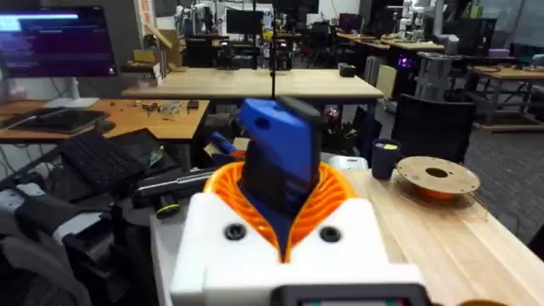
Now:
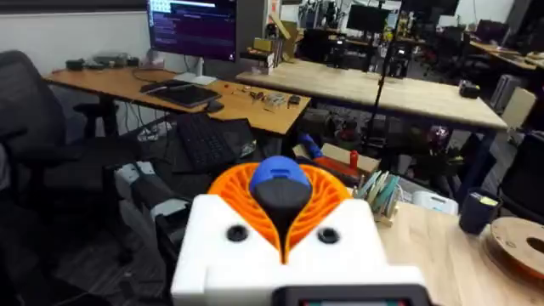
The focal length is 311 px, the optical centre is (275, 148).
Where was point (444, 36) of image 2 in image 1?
[315, 32]
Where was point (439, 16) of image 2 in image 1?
[306, 15]
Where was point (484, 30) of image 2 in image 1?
[344, 22]
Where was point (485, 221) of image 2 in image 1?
[391, 167]
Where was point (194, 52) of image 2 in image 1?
[63, 72]
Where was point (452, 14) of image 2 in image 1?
[316, 11]
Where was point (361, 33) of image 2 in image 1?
[242, 37]
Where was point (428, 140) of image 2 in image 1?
[325, 122]
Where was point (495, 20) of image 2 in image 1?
[351, 13]
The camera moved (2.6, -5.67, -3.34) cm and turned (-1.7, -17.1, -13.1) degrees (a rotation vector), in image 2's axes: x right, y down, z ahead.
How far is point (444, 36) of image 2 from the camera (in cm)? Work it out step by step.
Same point in image 1: (315, 32)
Lens distortion: small
Corrected for the turn = (315, 32) rotated by (1.7, 17.1, 13.1) degrees = (447, 34)
Shift in x = 447 - 444 = 3 px, too small to triangulate
Depth ≈ 535.1 cm
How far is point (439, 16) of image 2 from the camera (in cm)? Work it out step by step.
Same point in image 1: (306, 15)
Lens distortion: small
Corrected for the turn = (306, 15) rotated by (1.7, 17.1, 13.1) degrees = (441, 14)
Shift in x = 441 - 439 = 2 px, too small to triangulate
Depth ≈ 530.4 cm
